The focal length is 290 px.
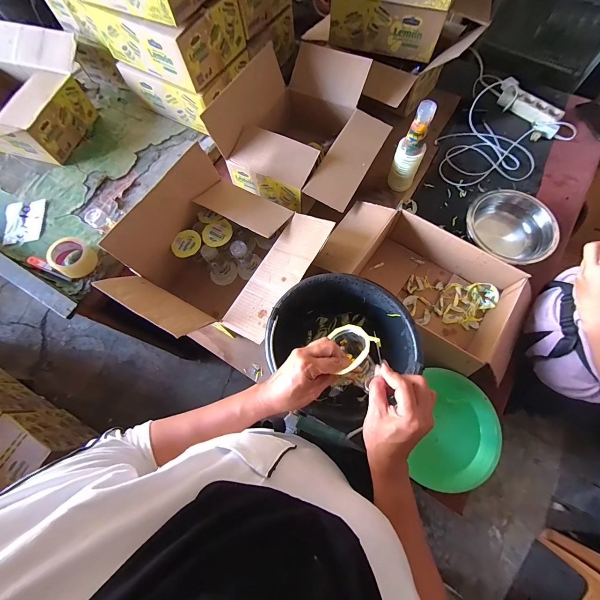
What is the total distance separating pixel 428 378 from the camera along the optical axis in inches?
26.97

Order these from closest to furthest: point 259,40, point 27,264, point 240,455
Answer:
point 240,455 < point 27,264 < point 259,40

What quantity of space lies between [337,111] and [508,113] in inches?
23.78

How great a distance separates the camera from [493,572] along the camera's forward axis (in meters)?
1.113

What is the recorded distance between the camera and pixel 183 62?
75.1 cm

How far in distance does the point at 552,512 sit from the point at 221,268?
1629 millimetres

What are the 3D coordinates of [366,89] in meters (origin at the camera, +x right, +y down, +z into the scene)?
(0.188, -0.593, 0.820)

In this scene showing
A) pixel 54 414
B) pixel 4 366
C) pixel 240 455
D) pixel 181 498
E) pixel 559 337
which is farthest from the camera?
pixel 4 366

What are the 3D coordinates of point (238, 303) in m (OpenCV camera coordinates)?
(-0.136, 0.007, 0.640)

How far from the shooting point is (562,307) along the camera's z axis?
609 millimetres

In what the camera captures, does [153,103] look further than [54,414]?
No

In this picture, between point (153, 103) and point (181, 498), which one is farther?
point (153, 103)

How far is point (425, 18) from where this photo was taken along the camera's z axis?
80.7cm

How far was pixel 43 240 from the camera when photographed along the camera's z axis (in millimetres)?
824

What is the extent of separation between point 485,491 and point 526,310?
96.3cm

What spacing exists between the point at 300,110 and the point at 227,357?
76.8 cm

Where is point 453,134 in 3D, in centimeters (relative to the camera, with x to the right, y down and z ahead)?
(50.7, -54.7, 96.1)

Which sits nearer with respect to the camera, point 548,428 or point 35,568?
point 35,568

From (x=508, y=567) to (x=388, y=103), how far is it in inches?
66.89

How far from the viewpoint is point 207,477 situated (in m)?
0.244

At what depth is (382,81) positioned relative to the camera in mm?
820

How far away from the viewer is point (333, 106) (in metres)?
0.857

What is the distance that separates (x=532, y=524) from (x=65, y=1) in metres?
2.418
